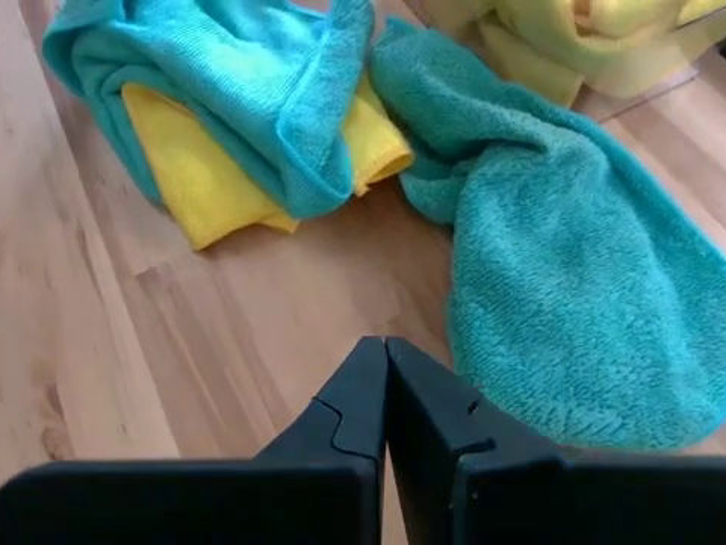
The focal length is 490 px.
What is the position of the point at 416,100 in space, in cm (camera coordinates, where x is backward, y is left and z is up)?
(-26.2, -2.8, 9.1)

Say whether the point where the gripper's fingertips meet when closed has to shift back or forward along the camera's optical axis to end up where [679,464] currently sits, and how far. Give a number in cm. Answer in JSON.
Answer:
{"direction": "back", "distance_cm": 7.3}

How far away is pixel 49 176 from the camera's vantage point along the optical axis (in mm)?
288

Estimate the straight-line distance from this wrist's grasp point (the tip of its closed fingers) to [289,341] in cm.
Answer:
14.6

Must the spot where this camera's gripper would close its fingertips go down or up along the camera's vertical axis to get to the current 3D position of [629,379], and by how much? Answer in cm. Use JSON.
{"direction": "down", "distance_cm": 2.7}

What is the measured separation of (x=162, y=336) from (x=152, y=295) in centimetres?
2.4

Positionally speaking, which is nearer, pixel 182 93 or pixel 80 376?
pixel 80 376

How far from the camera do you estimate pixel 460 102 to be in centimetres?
24.3

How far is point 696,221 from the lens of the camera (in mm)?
283

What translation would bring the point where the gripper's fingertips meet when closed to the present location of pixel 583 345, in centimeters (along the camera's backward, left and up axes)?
(-10.5, -8.8, -1.3)

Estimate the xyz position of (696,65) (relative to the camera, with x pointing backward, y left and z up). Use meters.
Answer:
(-0.333, -0.221, 0.137)

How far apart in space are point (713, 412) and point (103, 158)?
1.155 ft

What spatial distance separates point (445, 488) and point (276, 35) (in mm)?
306

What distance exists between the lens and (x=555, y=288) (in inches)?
8.79

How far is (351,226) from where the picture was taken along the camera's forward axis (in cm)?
27.7

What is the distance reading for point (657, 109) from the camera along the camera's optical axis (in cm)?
31.7

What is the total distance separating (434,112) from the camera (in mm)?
255

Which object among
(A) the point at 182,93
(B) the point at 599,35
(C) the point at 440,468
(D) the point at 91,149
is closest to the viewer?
(C) the point at 440,468

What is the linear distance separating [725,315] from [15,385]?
1.170 feet

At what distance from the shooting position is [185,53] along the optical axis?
257 mm

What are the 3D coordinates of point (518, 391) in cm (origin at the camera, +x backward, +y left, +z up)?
(-20.7, -6.4, -5.0)

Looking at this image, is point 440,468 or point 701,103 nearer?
point 440,468

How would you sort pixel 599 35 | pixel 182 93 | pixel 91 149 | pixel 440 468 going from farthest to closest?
1. pixel 91 149
2. pixel 182 93
3. pixel 599 35
4. pixel 440 468

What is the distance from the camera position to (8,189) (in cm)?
28.4

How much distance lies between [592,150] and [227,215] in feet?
0.61

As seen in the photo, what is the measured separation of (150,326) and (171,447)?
2.48 inches

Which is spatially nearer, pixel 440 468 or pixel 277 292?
pixel 440 468
